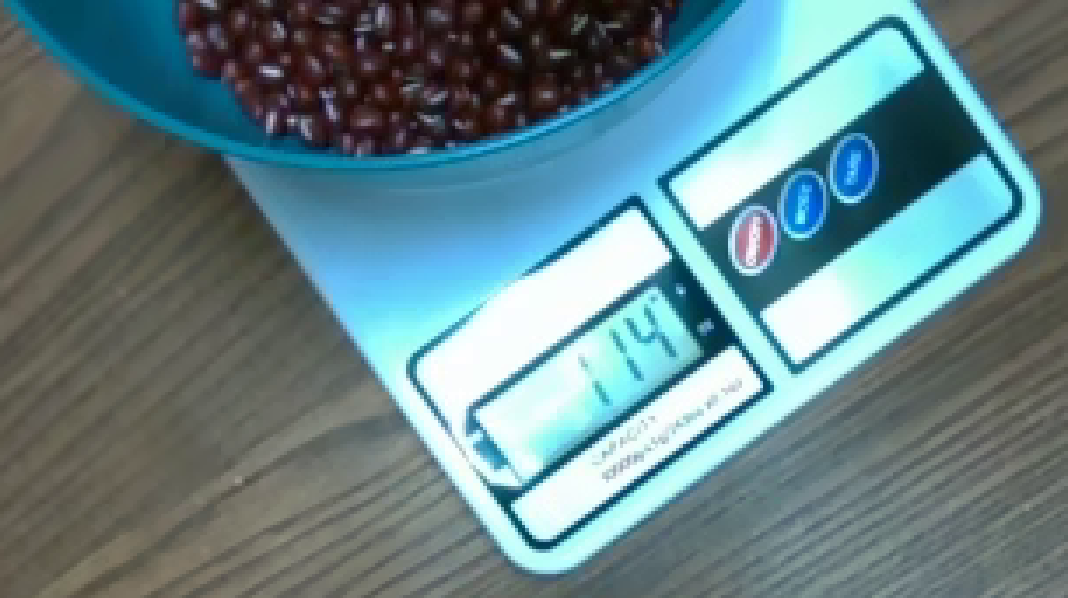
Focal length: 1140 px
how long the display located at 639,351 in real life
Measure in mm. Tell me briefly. Maybe 52 mm.
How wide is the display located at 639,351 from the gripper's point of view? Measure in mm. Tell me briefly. 21 mm wide.
